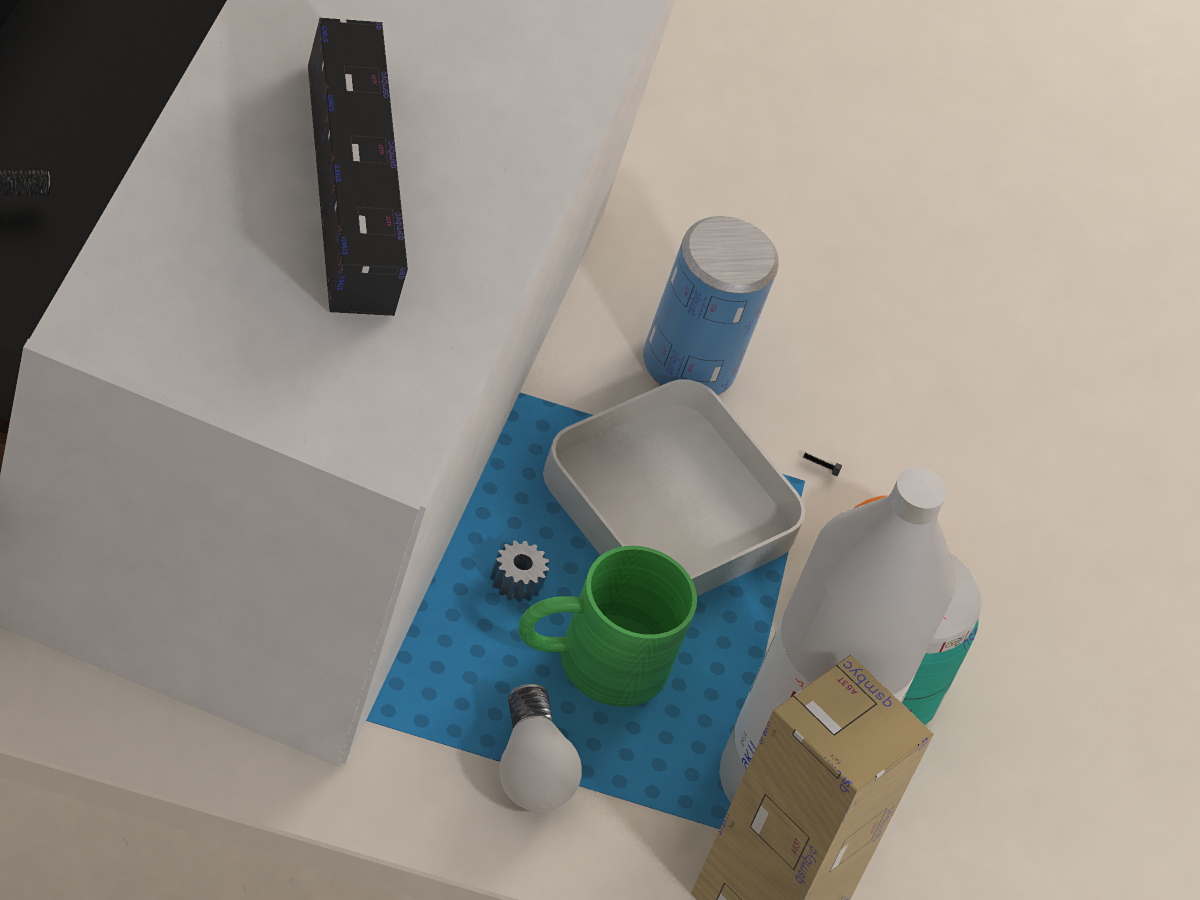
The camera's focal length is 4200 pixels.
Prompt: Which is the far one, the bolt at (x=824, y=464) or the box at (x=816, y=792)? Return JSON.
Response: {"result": "bolt"}

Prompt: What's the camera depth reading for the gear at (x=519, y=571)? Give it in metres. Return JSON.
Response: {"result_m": 2.70}

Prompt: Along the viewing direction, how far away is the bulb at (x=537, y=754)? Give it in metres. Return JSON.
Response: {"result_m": 2.58}

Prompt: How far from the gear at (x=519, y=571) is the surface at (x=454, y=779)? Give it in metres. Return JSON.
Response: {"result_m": 0.16}

